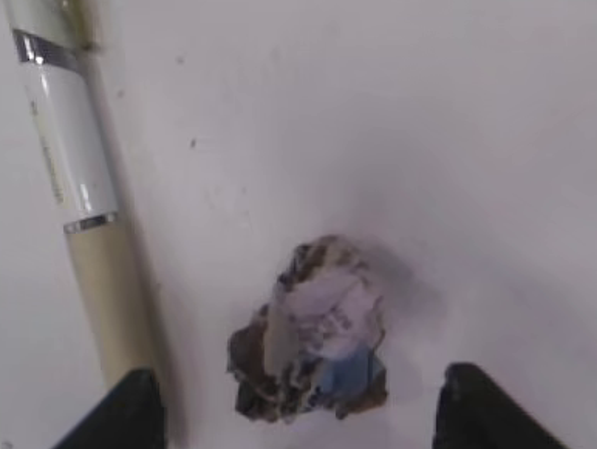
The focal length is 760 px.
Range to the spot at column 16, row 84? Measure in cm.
roughly 16.4 cm

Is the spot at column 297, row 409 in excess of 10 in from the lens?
nope

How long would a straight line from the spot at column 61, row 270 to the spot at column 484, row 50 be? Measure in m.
roughly 0.100 m

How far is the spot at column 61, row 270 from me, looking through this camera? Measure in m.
roughly 0.165 m

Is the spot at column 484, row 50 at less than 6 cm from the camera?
nope

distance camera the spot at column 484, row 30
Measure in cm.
roughly 15.2 cm

